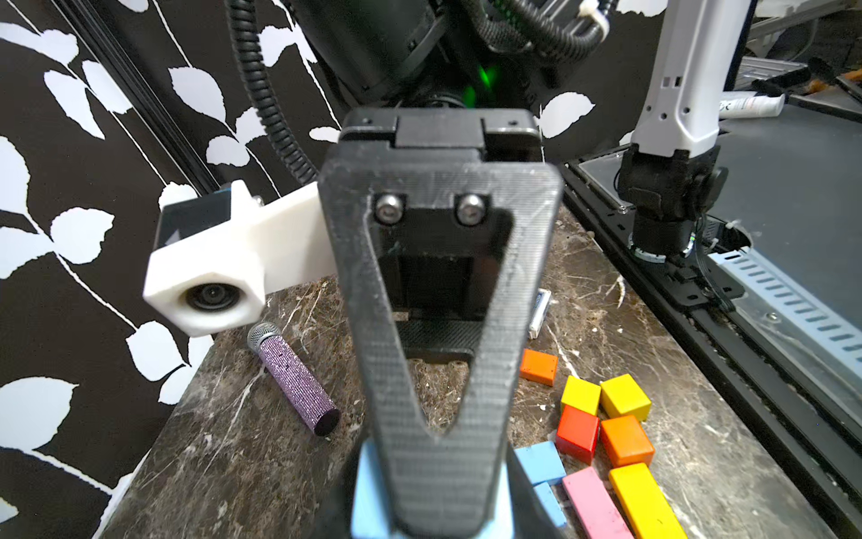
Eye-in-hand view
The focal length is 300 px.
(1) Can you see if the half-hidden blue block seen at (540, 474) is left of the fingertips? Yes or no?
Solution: no
